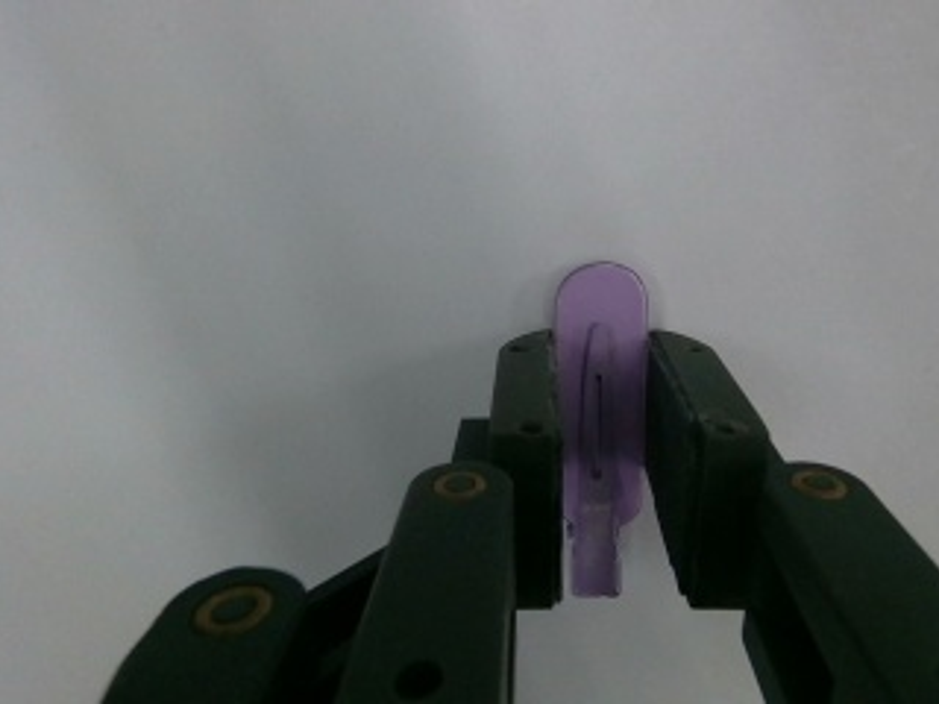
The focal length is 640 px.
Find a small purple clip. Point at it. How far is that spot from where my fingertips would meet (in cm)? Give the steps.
Where the fingertips would meet: pixel (601, 388), depth: about 11.2 cm
Small purple clip: pixel (600, 297), depth: about 9.5 cm
Ahead = object depth - fingertip depth = 9.5 - 11.2 = -1.7 cm
Right of the fingertips: about -0.1 cm
Down from the fingertips: about -1.5 cm
Distance = sqrt(ahead^2 + right^2 + down^2) = sqrt((-1.7)^2 + (-0.1)^2 + (-1.5)^2) = 2.3 cm
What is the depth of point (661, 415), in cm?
8.5
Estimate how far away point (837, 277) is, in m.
0.107
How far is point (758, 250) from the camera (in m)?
0.107
